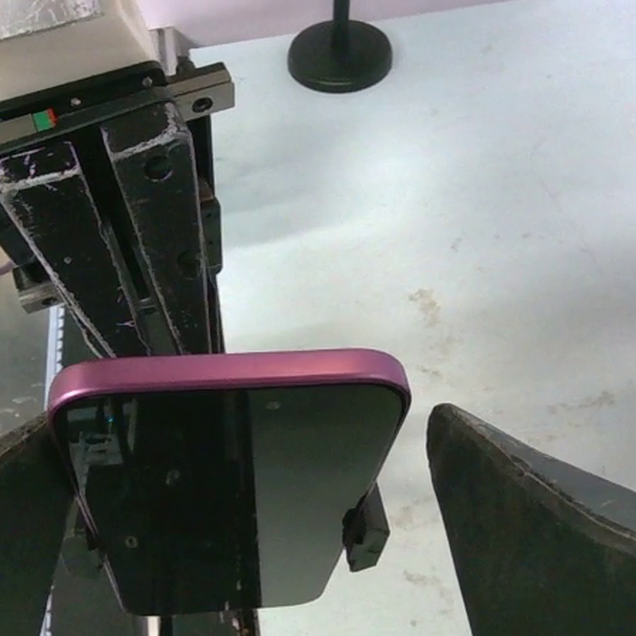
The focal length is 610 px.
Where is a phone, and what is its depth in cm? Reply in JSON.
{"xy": [226, 447], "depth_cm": 12.6}
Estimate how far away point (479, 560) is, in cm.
11.4
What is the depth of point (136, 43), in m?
0.152
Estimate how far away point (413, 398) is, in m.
0.450
